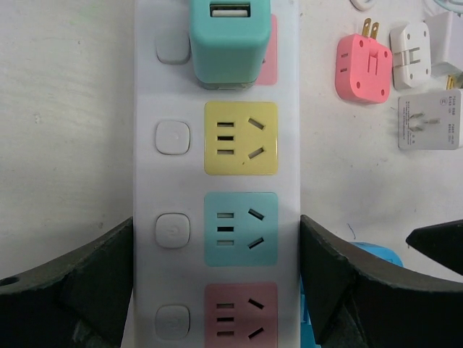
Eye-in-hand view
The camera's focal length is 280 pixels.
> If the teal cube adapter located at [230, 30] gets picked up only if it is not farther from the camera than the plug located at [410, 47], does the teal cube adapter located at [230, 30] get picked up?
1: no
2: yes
2: yes
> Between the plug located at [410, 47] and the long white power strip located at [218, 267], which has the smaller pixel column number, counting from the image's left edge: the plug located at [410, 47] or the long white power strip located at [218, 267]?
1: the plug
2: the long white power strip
2: the long white power strip
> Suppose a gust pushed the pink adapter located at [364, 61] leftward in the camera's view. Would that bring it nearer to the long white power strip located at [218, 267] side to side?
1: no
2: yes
2: yes
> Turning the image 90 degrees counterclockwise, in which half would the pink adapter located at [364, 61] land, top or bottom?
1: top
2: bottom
1: top
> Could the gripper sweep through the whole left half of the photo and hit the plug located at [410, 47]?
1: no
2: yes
1: no
